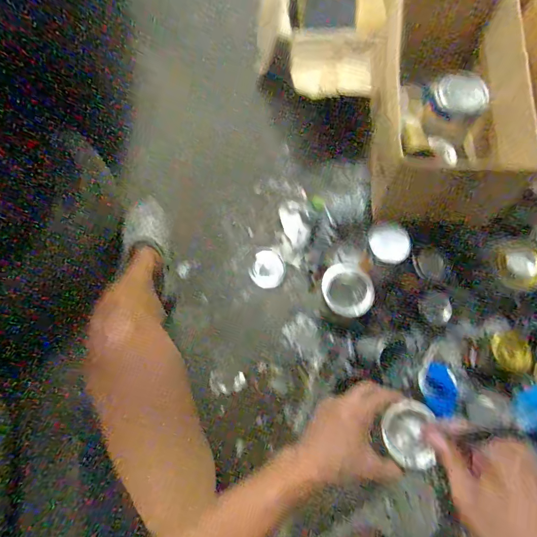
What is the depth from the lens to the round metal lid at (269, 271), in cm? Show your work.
Edges: (267, 249), (267, 289)
Real span parallel to the image plane: about 10.5 cm
Apparent span = 289 - 249 = 40 px
Focal length: about 360 px
Distance from the camera = focal length * real span / apparent span = 360 * 10.5 / 40 = 94.5 cm
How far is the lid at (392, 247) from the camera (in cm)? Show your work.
Edges: (367, 243), (412, 243)
Real span parallel to the image plane: about 8.7 cm
Apparent span = 412 - 367 = 45 px
Distance from the camera = focal length * real span / apparent span = 360 * 8.7 / 45 = 69.6 cm
